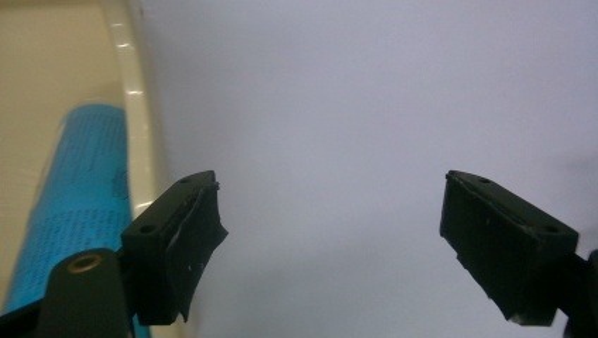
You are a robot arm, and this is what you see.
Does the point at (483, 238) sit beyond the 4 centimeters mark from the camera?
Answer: Yes.
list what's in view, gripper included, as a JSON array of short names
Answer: ["black gripper fingers", "blue textured cylinder", "cream-coloured bin", "plain pale surface"]
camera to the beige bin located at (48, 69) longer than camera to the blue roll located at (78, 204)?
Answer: Yes.
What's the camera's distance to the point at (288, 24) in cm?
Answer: 32.4
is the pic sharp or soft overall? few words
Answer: soft, slightly blurry and grainy
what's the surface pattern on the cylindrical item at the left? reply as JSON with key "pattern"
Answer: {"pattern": "rows of small dots or perforations"}
